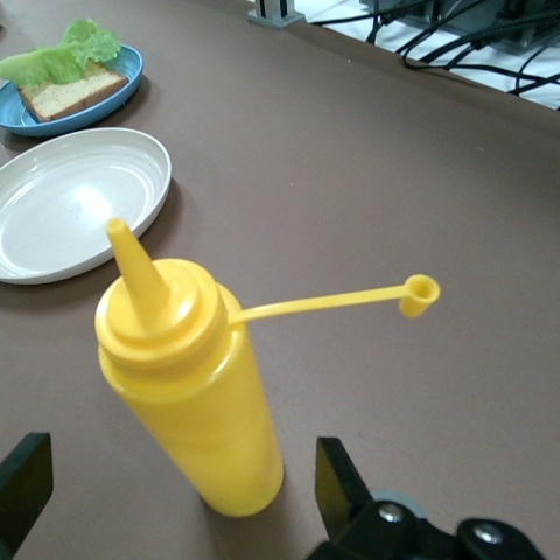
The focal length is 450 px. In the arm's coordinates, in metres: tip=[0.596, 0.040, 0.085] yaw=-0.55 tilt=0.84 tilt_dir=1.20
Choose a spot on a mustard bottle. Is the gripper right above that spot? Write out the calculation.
Mustard bottle: pixel (176, 358)
Where the gripper would land: (187, 446)
Gap right in the picture ≈ 0.012 m, after correcting for the viewing angle (in raw pixels, the point is left of the landing spot)
Gap up in the picture ≈ 0.001 m
Picture right, in the arm's axes = (cos(yaw), sin(yaw)) = (cos(-0.55), sin(-0.55)) = (0.853, -0.523)
Picture up, in the arm's axes = (-sin(yaw), cos(yaw)) = (0.523, 0.853)
Move = gap right × picture right + gap up × picture up = 0.012 × (0.853, -0.523) + 0.001 × (0.523, 0.853) = (0.011, -0.005) m
Target = tip + move = (0.596, 0.040) + (0.011, -0.005) = (0.607, 0.035) m
Distance to move = √(0.011² + (-0.005)²) = 0.012 m
Lined up (within 0.02 m)? 0.012 < 0.02, so yes
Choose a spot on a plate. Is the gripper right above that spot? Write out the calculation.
Plate: pixel (32, 226)
Where the gripper would land: (187, 446)
Gap right in the picture ≈ -0.173 m
Gap up in the picture ≈ 0.244 m
Picture right, in the arm's axes = (cos(yaw), sin(yaw)) = (cos(-0.55), sin(-0.55)) = (0.853, -0.523)
Picture up, in the arm's axes = (-sin(yaw), cos(yaw)) = (0.523, 0.853)
Move = gap right × picture right + gap up × picture up = -0.173 × (0.853, -0.523) + 0.244 × (0.523, 0.853) = (-0.020, 0.299) m
Target = tip + move = (0.596, 0.040) + (-0.020, 0.299) = (0.576, 0.339) m
Distance to move = √((-0.020)² + 0.299²) = 0.300 m
Lined up (within 0.02 m)? 0.300 ≥ 0.02, so no
